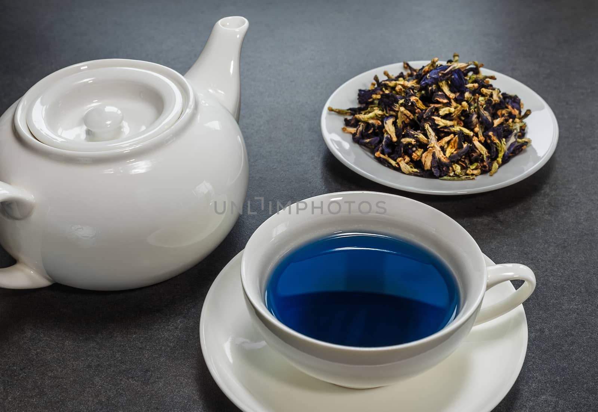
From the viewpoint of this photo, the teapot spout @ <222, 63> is 452 millimetres away.
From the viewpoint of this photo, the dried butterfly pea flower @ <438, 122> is 478 millimetres away.
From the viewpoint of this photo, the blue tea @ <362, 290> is 363 millimetres away.
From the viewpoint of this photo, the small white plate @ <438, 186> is 454 millimetres away.
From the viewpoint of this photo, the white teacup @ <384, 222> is 376 millimetres away.
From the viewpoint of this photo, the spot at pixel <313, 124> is 540 millimetres away.
